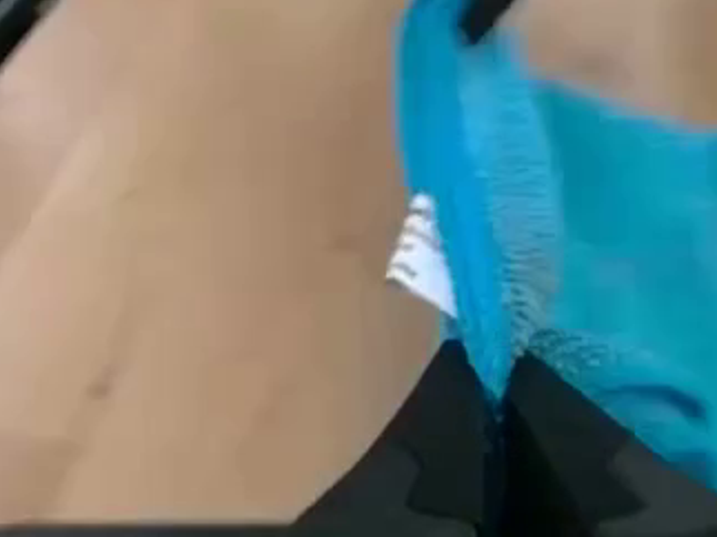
Prompt: please estimate depth for point x=69, y=271
Report lengths in centimetres. Roughly is fine. Answer in JSON.
Response: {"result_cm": 21}

Prompt: Ranking point x=65, y=302 and point x=635, y=464 by distance from the camera, which comes out farther? Answer in JSON.
Response: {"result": "point x=65, y=302"}

Prompt: What's the camera's distance to point x=314, y=442? Report lengths in centimetres. Roughly is fine. Answer in JSON.
Response: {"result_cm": 17}

Prompt: Point x=436, y=1 and point x=538, y=478: which of them is farther from the lens? Answer in JSON.
Response: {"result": "point x=436, y=1"}

Prompt: What's the depth to point x=358, y=473? Report lengths in centimetres. Roughly is fine. Answer in JSON.
Response: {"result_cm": 7}

Prompt: How much distance lies between point x=538, y=478 and point x=635, y=464, point to point? Report lengths in centimetres. Roughly is fine. Answer in JSON.
Response: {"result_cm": 1}

Prompt: Measure how far point x=436, y=1 and point x=358, y=473 are from each other. Report lengths in centimetres. Roughly is fine. Answer in JSON.
Response: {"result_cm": 15}

